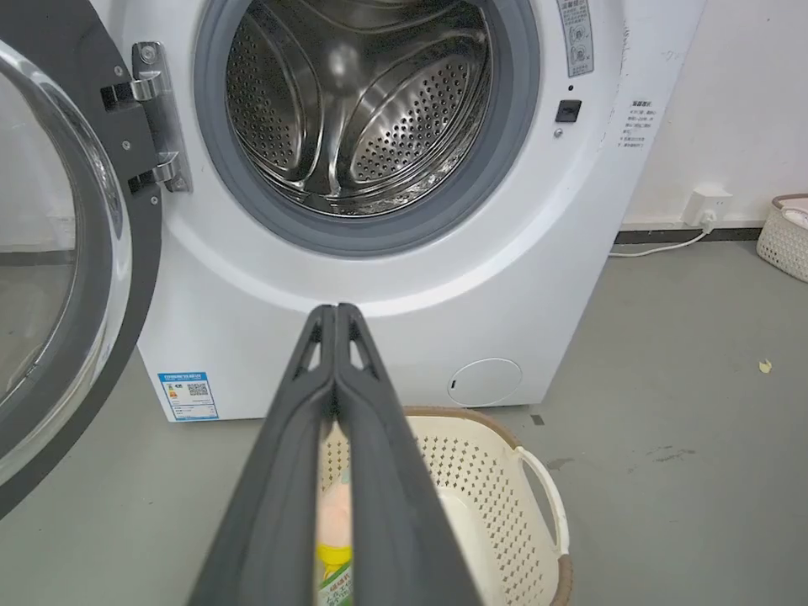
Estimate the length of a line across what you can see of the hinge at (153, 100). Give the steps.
True size ≈ 13.8 cm
Opposite edges: (142, 42), (171, 191)
Size in pixels = √((171 - 142)² + (191 - 42)²) = 152 px
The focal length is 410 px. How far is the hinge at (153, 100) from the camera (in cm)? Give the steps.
Distance = focal length · true size / size in pixels = 410 · 13.8 / 152 = 37.2 cm
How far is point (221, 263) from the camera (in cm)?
48.9
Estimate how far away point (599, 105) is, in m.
0.404
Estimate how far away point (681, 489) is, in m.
0.577
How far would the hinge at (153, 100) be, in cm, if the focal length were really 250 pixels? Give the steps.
Distance = focal length · true size / size in pixels = 250 · 13.8 / 152 = 22.7 cm
